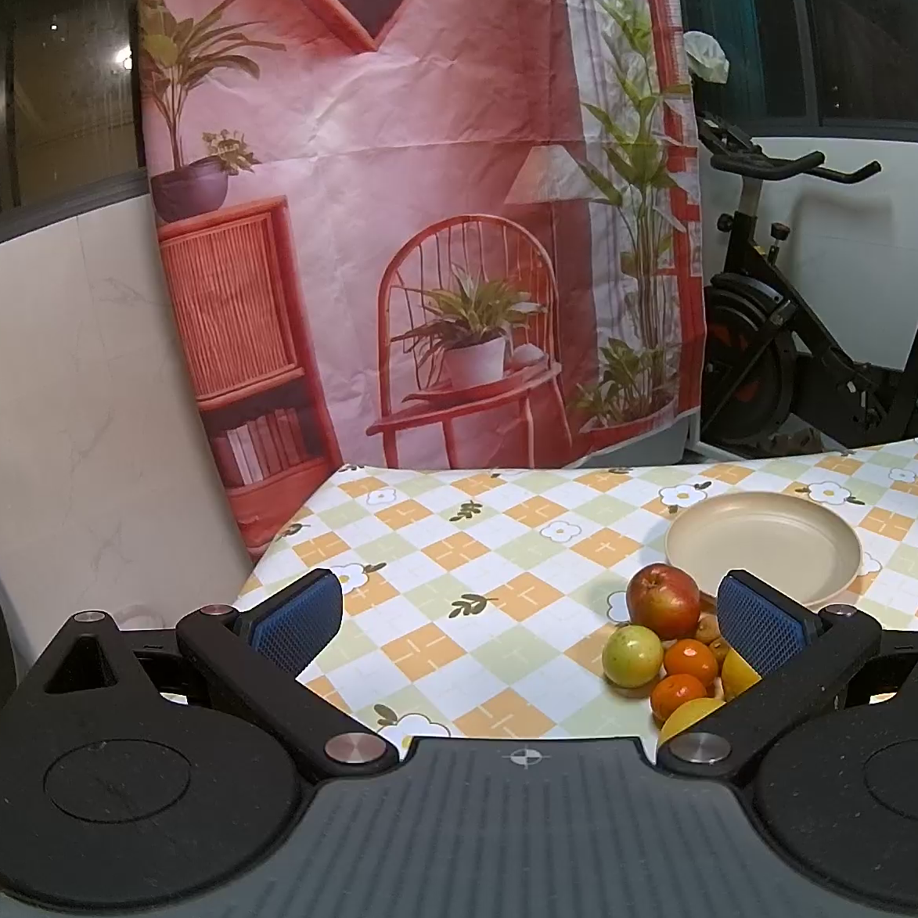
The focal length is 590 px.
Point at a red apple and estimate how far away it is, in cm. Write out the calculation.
Location: (663, 599)
Opposite edges: (663, 563), (663, 639)
Size in pixels = 639 - 563 = 76 px
True size: about 6.1 cm
Depth = focal length * true size / size in pixels = 590 * 6.1 / 76 = 47.4 cm
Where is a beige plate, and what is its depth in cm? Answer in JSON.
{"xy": [784, 538], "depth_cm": 55.5}
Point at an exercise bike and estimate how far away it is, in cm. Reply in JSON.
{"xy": [772, 358], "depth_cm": 148.3}
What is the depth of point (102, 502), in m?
0.997
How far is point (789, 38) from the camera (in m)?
1.425
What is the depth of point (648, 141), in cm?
124.3
